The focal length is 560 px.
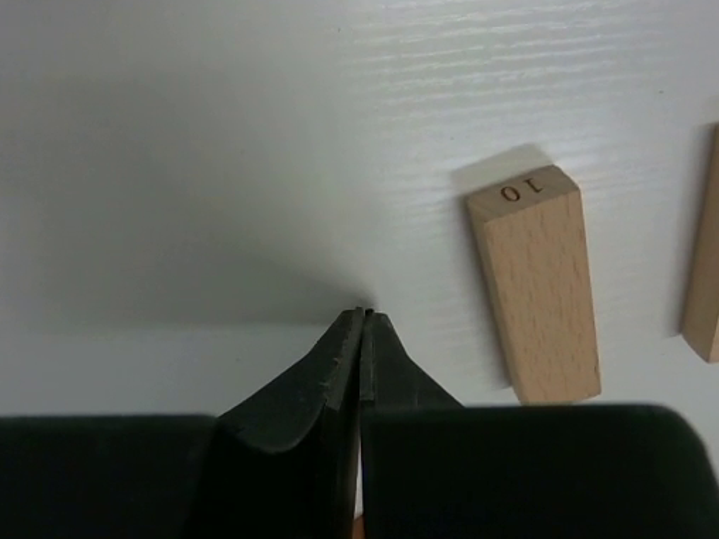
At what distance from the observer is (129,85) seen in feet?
0.369

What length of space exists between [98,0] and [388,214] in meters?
0.075

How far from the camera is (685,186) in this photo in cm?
14.4

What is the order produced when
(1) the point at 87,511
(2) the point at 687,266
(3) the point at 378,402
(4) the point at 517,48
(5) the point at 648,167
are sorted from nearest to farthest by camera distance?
1. (1) the point at 87,511
2. (3) the point at 378,402
3. (4) the point at 517,48
4. (5) the point at 648,167
5. (2) the point at 687,266

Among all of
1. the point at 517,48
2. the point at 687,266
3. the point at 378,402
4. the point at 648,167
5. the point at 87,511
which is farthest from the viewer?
the point at 687,266

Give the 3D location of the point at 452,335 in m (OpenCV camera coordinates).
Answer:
(0.027, 0.019, 0.162)

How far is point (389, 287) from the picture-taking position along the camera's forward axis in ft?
0.490

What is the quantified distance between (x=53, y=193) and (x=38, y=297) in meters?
0.029

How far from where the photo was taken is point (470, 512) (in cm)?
3.0

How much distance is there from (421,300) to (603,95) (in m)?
0.069

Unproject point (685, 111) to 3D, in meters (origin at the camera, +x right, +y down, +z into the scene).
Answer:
(0.081, -0.039, 0.131)

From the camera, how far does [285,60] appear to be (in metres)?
0.113

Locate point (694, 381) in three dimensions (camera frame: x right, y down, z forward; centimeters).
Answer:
(11.9, 4.0, 19.0)

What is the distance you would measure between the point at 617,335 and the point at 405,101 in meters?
0.106

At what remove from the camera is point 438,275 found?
14.9cm

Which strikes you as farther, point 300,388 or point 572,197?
point 572,197

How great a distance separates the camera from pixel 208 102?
0.381 feet

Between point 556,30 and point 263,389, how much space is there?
0.096m

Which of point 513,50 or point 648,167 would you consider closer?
point 513,50

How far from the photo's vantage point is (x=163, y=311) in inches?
5.67

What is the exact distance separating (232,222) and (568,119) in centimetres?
8.4

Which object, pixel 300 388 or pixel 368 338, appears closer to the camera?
pixel 300 388

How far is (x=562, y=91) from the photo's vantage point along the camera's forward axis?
12.5cm
